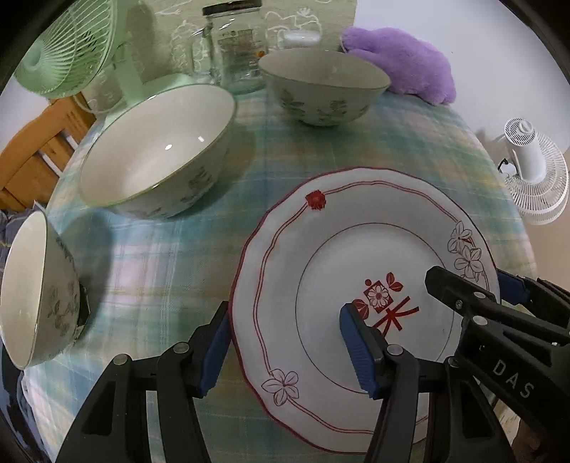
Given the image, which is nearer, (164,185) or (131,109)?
(164,185)

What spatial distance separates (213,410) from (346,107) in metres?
0.240

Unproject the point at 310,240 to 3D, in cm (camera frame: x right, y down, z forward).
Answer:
(1.3, -0.4, 12.6)

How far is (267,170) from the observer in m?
0.176

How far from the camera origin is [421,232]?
13.2 centimetres

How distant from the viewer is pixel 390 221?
13.5 centimetres

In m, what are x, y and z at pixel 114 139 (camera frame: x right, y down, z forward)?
(-0.140, -0.089, 0.120)

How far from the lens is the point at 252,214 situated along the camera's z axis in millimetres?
158

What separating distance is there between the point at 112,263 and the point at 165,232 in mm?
59

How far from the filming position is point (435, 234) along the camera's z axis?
128 mm

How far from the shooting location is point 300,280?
125 mm

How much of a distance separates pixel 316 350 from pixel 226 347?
0.164ft

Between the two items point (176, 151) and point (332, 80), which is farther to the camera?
point (332, 80)

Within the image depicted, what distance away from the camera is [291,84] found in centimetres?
13.2

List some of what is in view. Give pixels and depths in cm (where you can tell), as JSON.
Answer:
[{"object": "white fan", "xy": [534, 171]}, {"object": "glass jar", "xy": [235, 43]}, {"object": "wooden chair", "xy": [32, 157]}, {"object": "plaid tablecloth", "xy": [171, 249], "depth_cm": 14.7}, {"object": "purple plush toy", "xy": [406, 61]}, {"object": "green fan", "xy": [68, 46]}]

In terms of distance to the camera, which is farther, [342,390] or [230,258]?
[230,258]

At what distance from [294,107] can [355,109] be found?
0.052 meters

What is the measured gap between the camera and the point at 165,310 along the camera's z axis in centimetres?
12.9
